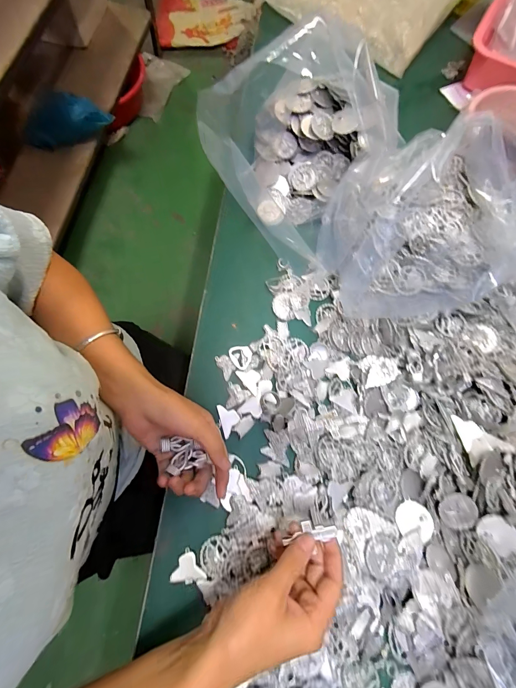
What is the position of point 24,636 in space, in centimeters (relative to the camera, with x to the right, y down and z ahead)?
(-13.1, 15.7, 18.9)

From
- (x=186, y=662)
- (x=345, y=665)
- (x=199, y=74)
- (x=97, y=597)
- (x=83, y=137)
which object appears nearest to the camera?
(x=186, y=662)

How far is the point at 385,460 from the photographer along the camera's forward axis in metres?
0.392

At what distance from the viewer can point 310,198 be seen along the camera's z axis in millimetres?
426

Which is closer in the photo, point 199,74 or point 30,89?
point 30,89

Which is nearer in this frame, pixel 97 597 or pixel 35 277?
pixel 35 277

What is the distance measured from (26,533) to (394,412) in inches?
14.45

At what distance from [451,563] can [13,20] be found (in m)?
1.290

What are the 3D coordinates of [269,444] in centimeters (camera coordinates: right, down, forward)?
(1.0, 10.9, 38.8)

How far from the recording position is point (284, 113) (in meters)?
0.392

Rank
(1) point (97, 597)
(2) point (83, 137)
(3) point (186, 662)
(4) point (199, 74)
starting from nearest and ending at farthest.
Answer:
1. (3) point (186, 662)
2. (1) point (97, 597)
3. (2) point (83, 137)
4. (4) point (199, 74)

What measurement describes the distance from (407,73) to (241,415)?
0.666 metres

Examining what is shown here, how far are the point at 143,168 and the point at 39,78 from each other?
0.460m

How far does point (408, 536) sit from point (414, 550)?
0.52 inches

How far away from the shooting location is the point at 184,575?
35.2 cm

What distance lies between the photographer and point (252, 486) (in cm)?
37.3

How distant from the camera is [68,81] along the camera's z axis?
958 millimetres

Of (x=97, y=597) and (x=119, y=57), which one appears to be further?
(x=119, y=57)

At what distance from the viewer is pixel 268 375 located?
1.313 ft

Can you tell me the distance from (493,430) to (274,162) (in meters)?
0.429

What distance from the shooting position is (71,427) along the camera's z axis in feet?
0.671

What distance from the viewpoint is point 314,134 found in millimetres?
392

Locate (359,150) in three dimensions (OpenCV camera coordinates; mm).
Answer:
(133, -260, 388)
